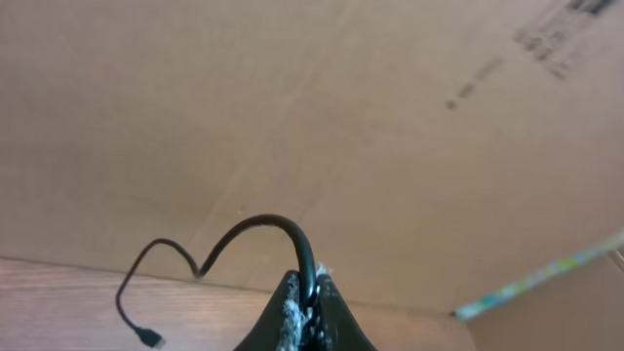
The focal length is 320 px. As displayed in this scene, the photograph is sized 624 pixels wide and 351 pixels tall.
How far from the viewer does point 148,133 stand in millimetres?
355

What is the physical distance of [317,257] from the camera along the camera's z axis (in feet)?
1.998

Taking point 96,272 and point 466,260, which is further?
point 466,260

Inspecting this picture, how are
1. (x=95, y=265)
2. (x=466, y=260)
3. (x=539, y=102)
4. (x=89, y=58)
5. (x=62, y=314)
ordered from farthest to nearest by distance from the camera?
(x=466, y=260)
(x=95, y=265)
(x=62, y=314)
(x=539, y=102)
(x=89, y=58)

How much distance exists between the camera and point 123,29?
10.87 inches

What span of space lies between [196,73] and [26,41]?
0.139 meters

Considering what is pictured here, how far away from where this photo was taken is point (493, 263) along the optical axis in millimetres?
749

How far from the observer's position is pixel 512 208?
0.580 m

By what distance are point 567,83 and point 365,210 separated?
31.5 cm

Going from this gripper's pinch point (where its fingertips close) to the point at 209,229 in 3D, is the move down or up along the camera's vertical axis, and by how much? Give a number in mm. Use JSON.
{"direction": "down", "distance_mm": 50}

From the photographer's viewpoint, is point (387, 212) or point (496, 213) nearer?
point (387, 212)

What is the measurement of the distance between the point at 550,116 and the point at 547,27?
139 mm

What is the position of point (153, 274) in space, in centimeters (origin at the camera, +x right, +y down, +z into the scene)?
(-28.4, 17.5, 56.0)

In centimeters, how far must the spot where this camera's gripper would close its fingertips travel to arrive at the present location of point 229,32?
26.8

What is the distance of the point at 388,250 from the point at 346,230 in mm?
125

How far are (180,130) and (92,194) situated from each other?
0.164 meters

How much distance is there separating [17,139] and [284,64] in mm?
299

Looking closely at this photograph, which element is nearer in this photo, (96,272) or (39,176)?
(39,176)

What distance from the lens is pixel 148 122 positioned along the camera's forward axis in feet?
1.135

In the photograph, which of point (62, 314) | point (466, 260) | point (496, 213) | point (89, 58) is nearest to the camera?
point (89, 58)

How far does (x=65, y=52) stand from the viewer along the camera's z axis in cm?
28.3

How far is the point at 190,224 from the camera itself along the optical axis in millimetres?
483

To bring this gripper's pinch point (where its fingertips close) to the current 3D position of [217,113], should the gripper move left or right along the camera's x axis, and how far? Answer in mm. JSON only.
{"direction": "left", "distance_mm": 105}

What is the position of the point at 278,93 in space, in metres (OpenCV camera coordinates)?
(-0.038, -0.090, 0.344)

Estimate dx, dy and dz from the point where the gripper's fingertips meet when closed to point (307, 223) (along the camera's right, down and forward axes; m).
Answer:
(-0.008, 0.045, 0.430)

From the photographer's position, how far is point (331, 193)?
0.480 m

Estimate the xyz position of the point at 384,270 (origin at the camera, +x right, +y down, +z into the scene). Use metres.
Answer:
(0.156, 0.206, 0.690)
